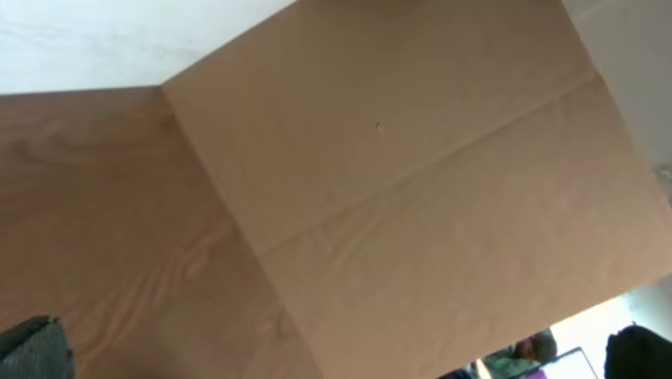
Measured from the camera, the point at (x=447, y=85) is 1038mm away.
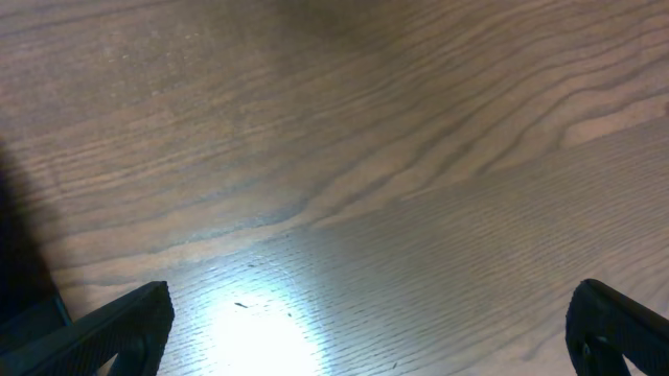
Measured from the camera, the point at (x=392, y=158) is 272mm away.
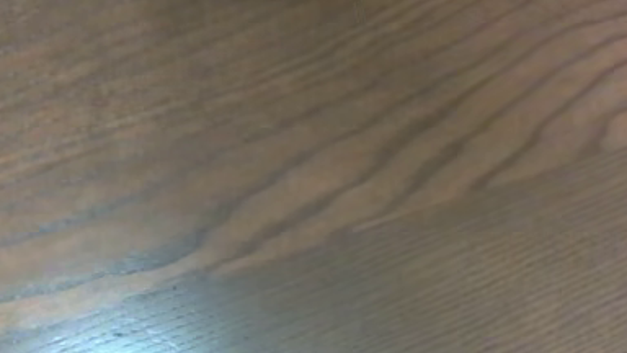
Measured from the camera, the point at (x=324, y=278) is 278mm away.
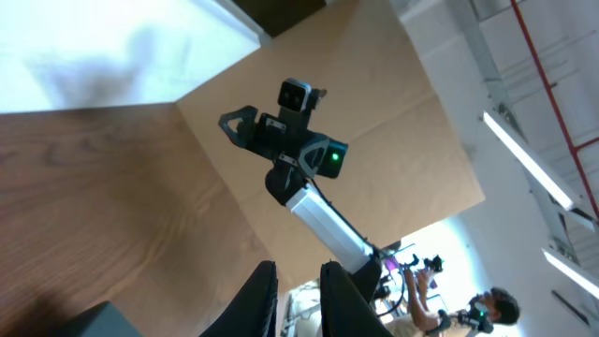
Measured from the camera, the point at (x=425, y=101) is 965mm away.
